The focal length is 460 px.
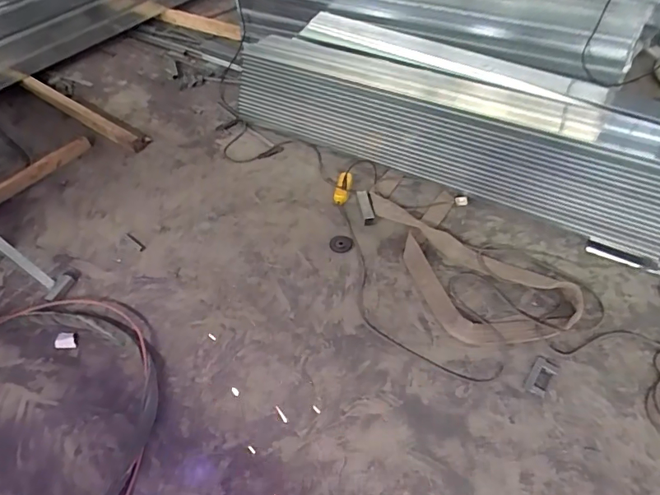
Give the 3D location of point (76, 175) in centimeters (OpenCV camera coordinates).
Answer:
(-107.8, -30.7, 195.3)

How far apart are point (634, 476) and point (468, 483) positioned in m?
0.410

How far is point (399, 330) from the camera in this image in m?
1.418

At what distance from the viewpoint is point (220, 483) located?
116.6cm

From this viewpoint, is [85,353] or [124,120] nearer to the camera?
[85,353]

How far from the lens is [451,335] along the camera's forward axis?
4.566 feet

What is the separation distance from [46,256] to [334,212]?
106.6 centimetres

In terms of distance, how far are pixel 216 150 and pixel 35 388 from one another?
1.131 metres

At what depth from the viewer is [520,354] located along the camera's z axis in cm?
133.8

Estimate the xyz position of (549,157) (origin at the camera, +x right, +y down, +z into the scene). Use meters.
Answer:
(0.690, -0.283, 1.442)

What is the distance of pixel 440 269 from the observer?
61.69 inches

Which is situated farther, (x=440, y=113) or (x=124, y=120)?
(x=124, y=120)

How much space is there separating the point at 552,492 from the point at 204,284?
1.182 m

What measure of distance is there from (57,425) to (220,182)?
1.019 metres

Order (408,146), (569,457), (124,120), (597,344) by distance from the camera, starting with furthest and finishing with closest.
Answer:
(124,120) → (408,146) → (597,344) → (569,457)

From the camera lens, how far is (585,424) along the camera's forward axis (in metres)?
1.216

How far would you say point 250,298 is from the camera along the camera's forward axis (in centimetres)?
153.9

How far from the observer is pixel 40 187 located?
1939mm

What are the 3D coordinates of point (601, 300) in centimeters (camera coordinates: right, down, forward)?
(85.0, 16.6, 143.7)

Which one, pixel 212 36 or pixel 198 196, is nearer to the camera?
pixel 198 196

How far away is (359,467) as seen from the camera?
1.171 m

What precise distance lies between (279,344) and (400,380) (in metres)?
0.383

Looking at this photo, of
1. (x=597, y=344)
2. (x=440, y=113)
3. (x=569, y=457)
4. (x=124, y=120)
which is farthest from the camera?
(x=124, y=120)
